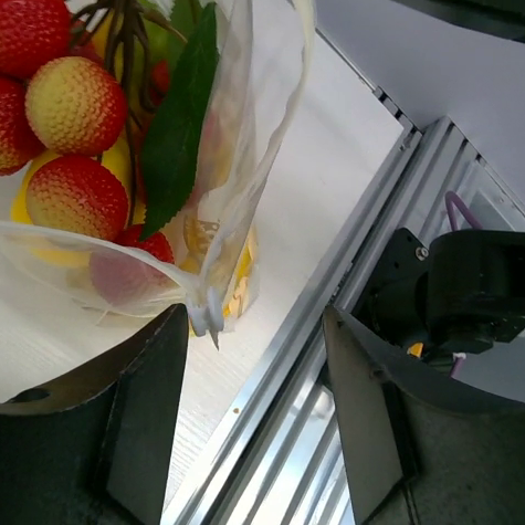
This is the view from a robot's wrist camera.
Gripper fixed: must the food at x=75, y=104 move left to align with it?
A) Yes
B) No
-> B
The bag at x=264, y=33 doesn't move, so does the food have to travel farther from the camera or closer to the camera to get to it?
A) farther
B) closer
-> A
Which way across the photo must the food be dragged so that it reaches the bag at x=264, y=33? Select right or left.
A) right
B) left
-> A
